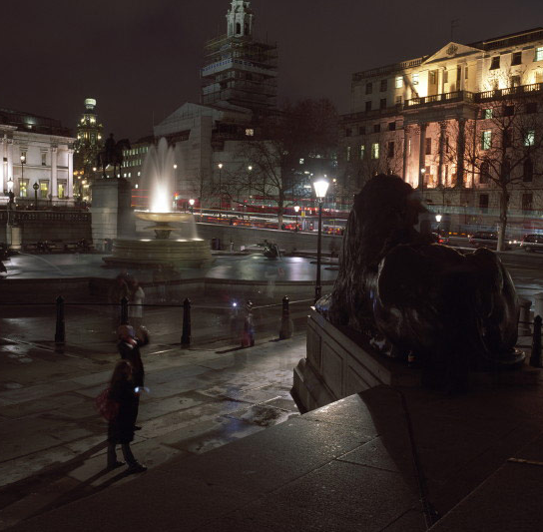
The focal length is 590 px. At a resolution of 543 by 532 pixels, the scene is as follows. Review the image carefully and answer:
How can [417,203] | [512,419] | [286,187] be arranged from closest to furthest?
[512,419] → [417,203] → [286,187]

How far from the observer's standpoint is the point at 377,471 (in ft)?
13.9

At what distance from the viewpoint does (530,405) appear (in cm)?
590

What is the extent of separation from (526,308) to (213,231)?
1509 inches

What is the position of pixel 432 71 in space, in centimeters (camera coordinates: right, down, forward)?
(2057, -2482, 7518)

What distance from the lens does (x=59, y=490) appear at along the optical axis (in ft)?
20.0

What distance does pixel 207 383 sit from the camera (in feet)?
34.0

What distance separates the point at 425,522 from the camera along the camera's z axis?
350 cm

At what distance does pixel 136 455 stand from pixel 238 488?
3.39 metres

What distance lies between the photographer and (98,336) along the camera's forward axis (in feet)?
48.8

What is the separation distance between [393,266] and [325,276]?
786 inches

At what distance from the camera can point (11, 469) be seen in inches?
260

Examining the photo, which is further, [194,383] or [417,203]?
[194,383]

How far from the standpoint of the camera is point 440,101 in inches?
2674

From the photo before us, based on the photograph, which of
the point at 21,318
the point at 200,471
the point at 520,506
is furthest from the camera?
the point at 21,318

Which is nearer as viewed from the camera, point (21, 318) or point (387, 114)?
point (21, 318)

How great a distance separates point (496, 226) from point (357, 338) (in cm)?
5061

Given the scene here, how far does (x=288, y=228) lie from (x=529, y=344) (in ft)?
146

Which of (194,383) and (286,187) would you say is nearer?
(194,383)

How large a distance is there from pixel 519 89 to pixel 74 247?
48497 mm

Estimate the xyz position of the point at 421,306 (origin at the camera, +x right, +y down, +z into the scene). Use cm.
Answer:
(161, 44, 629)

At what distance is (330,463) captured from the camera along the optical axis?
4421 mm

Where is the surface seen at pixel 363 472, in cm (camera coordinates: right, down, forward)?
(67, 149, 424)
